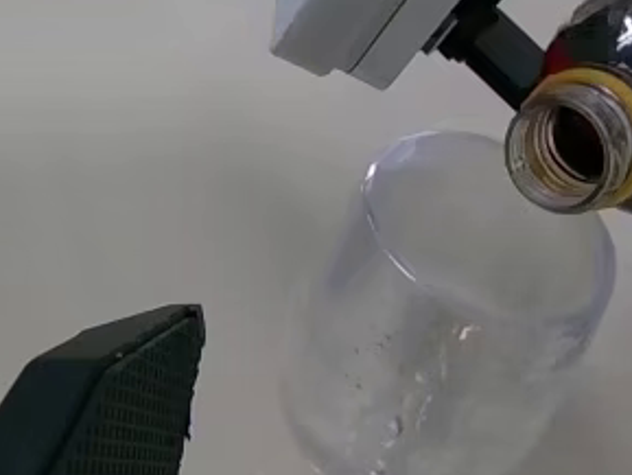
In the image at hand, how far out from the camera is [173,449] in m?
0.09

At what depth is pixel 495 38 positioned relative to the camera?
0.21m

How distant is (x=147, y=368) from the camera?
0.281 ft

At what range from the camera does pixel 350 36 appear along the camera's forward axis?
185 mm

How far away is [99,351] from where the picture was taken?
0.08 metres

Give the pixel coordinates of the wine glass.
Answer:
(429,381)

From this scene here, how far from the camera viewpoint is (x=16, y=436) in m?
0.07
